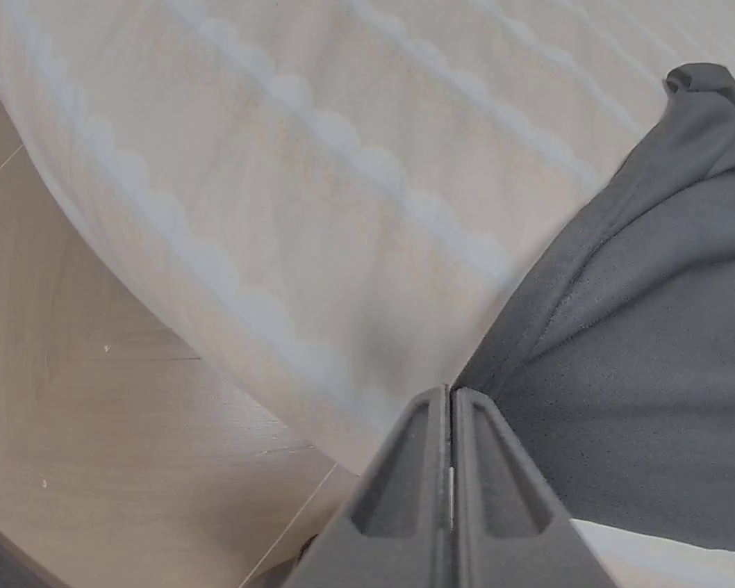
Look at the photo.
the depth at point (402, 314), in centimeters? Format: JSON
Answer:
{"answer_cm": 14}
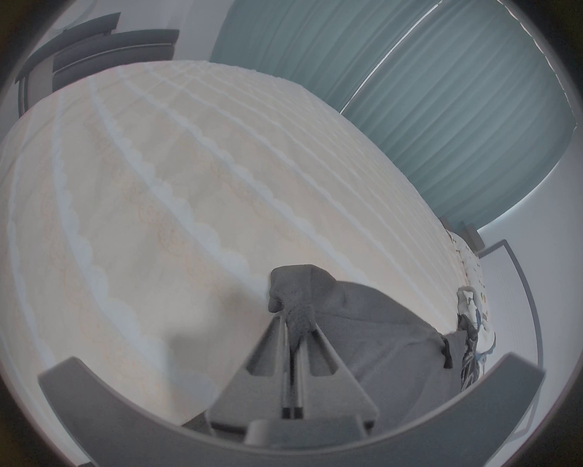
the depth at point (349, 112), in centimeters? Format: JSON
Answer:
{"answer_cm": 103}
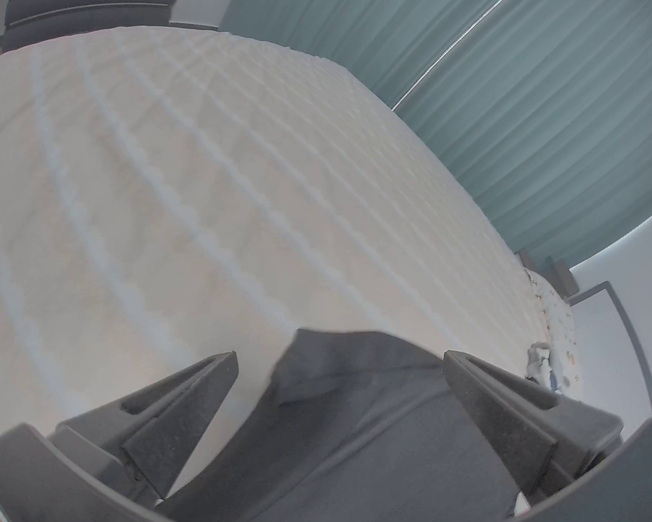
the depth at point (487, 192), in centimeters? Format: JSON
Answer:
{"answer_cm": 120}
